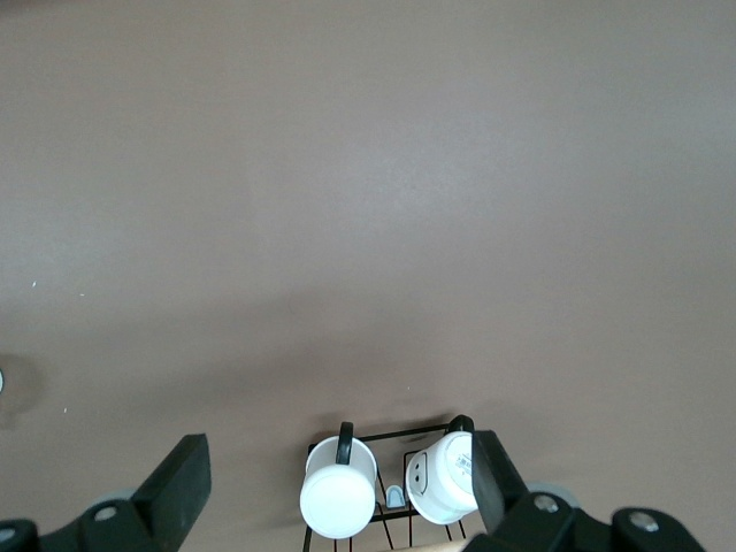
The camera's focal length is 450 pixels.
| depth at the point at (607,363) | 25 in |
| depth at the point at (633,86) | 24 in |
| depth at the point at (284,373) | 25 in |
